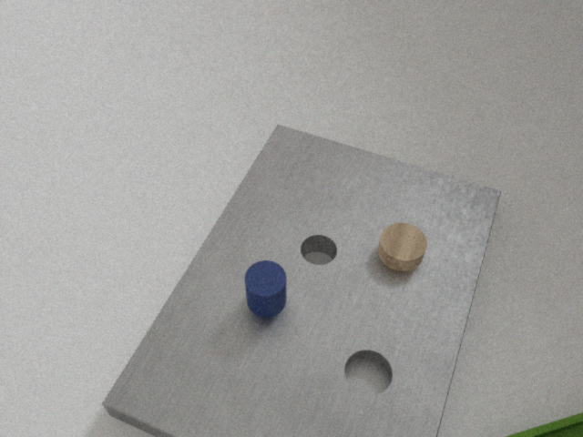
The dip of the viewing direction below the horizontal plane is 52 deg.
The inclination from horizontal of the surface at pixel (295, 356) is 0 deg.
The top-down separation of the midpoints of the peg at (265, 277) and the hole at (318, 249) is 0.040 m.
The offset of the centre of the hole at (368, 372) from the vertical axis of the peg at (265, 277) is 0.060 m.
